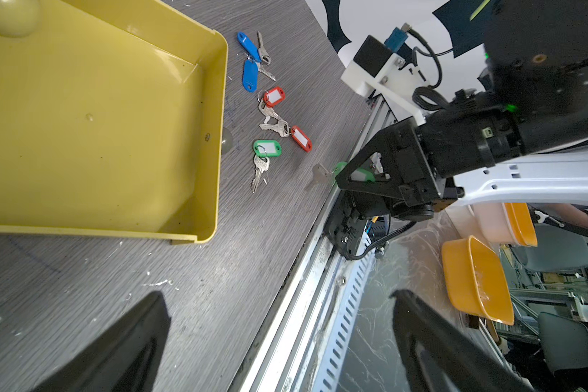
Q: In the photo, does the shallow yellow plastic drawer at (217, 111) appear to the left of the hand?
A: Yep.
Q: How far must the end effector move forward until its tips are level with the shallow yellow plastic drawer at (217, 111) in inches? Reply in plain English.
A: Roughly 7.0 in ahead of the tips.
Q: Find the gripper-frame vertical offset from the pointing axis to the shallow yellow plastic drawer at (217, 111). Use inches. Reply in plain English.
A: Shift 1.1 in up to line up.
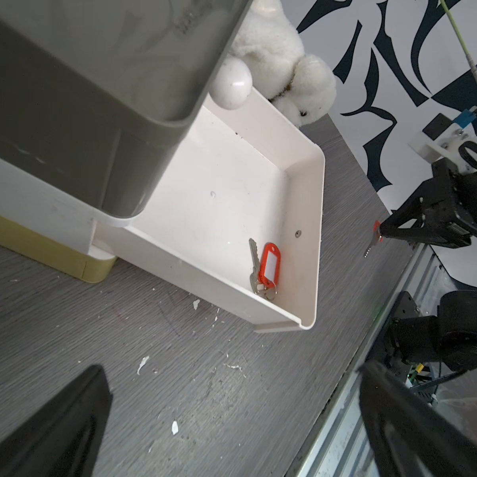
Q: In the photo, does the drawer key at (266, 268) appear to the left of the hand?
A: Nope.
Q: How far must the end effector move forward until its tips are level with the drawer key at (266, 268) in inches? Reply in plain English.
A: Roughly 6.4 in ahead of the tips.
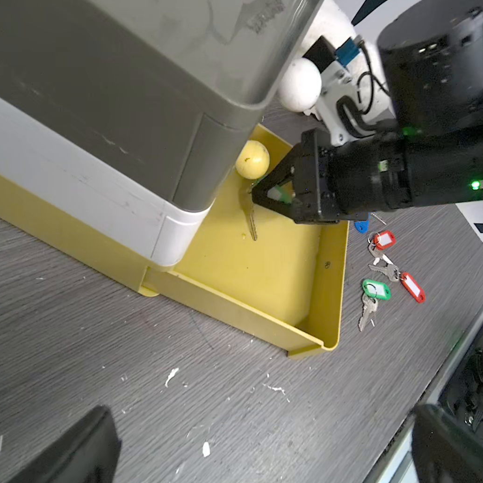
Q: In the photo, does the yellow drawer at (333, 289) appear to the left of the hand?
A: Nope.
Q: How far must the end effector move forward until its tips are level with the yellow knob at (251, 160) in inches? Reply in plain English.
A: Roughly 7.3 in ahead of the tips.
